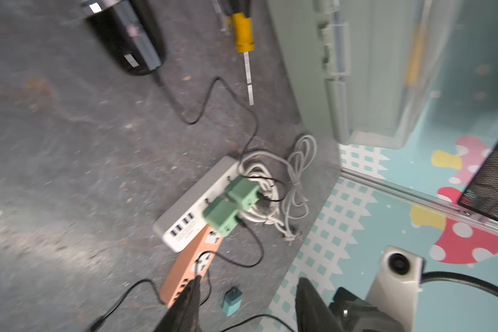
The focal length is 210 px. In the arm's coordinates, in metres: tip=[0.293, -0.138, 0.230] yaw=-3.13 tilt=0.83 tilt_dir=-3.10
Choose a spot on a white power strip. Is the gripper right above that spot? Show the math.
White power strip: at (180, 223)
Spot straight below the gripper: (103, 167)
Error right in the picture ≈ 0.063 m
Error up in the picture ≈ -0.093 m
Picture right, in the arm's axes = (cos(yaw), sin(yaw)) = (cos(-3.13), sin(-3.13)) = (-1.000, -0.012)
Picture up, in the arm's axes = (-sin(yaw), cos(yaw)) = (0.012, -1.000)
Move = error right × picture right + error up × picture up = 0.063 × (-1.000, -0.012) + (-0.093) × (0.012, -1.000) = (-0.064, 0.092) m
New position = tip + move = (0.293, -0.138) + (-0.064, 0.092) = (0.229, -0.046) m
Distance to move = √((-0.064)² + 0.092²) = 0.112 m
Lined up (within 0.02 m)? 0.112 ≥ 0.02, so no
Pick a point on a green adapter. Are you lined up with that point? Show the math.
Green adapter: at (241, 192)
Spot straight below the gripper: (103, 167)
Error right in the picture ≈ 0.153 m
Error up in the picture ≈ -0.069 m
Picture right, in the arm's axes = (cos(yaw), sin(yaw)) = (cos(-3.13), sin(-3.13)) = (-1.000, -0.012)
Picture up, in the arm's axes = (-sin(yaw), cos(yaw)) = (0.012, -1.000)
Move = error right × picture right + error up × picture up = 0.153 × (-1.000, -0.012) + (-0.069) × (0.012, -1.000) = (-0.154, 0.067) m
New position = tip + move = (0.293, -0.138) + (-0.154, 0.067) = (0.139, -0.071) m
Distance to move = √((-0.154)² + 0.067²) = 0.168 m
Lined up (within 0.02 m)? 0.168 ≥ 0.02, so no
